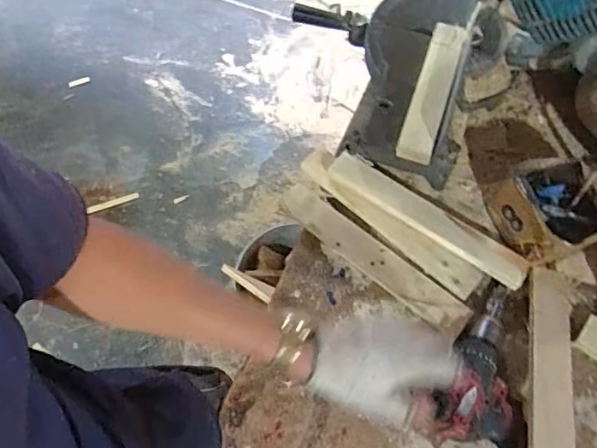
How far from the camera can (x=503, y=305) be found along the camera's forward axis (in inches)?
24.29

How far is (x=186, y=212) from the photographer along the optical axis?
1.490 metres

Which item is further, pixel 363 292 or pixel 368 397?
pixel 363 292

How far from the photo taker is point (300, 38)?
1.651 metres

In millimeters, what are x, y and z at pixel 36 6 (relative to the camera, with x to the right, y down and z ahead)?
(-948, -787, 1771)

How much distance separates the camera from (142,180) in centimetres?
152.3

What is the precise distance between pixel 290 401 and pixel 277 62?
129.2 cm

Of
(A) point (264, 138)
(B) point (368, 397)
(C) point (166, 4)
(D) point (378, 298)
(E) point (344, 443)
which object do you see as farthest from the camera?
(C) point (166, 4)

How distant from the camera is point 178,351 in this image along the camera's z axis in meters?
0.708

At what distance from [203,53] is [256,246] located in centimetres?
85.0

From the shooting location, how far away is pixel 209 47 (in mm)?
1665

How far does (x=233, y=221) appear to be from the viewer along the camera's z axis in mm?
1459

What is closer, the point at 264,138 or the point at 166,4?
the point at 264,138

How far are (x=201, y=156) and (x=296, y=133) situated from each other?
307mm

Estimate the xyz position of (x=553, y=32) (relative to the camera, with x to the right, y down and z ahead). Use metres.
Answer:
(0.220, -0.165, 0.422)

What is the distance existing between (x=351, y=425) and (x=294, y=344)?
0.648 ft

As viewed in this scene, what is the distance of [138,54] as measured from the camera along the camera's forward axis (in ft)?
5.568

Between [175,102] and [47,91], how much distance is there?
1.423 ft

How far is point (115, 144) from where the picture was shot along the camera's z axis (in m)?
1.560

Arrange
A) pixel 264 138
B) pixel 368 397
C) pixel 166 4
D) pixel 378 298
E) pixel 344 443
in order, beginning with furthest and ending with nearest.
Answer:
pixel 166 4 > pixel 264 138 > pixel 378 298 > pixel 344 443 > pixel 368 397

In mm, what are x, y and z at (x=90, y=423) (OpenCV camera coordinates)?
(-144, 138, 339)

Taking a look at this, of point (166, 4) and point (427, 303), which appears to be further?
point (166, 4)

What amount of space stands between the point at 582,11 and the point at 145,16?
64.29 inches
